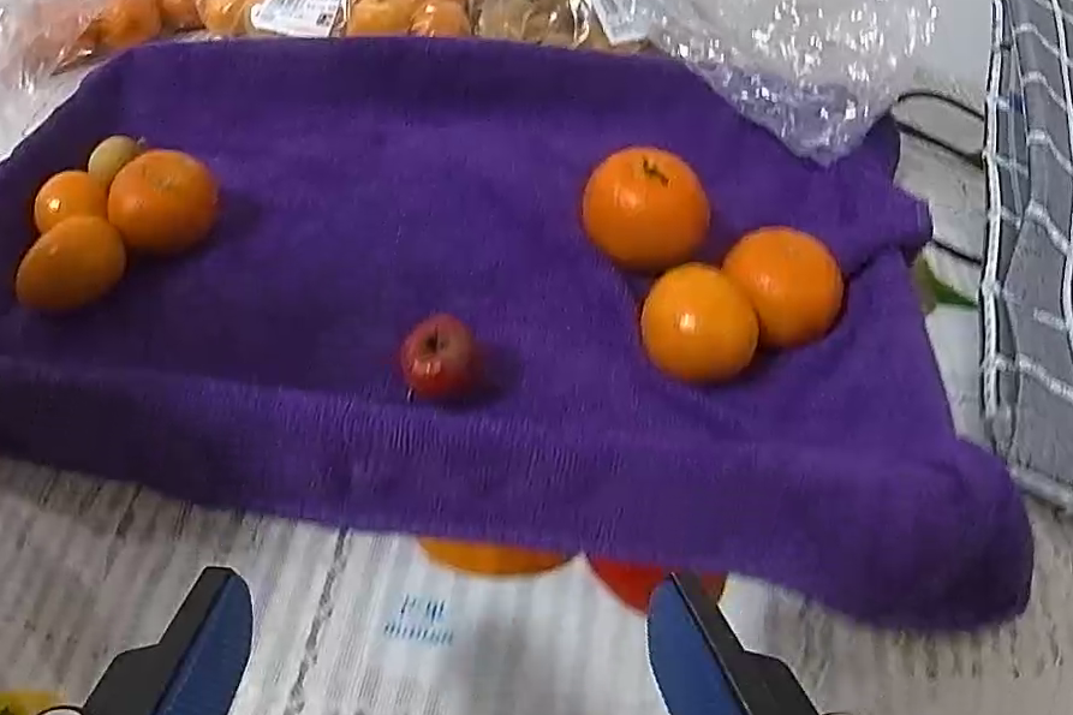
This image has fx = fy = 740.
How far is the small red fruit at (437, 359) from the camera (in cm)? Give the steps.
Physical size ≈ 2.1 cm
Edge pixels: (402, 374), (476, 344)
Apparent size = √((476 - 402)² + (374 - 344)²) = 80 px
Depth = focal length × physical size / apparent size = 740 × 2.1 / 80 = 19.4 cm
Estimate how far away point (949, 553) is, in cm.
14.7
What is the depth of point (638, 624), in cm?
17.1
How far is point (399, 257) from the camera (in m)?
0.250
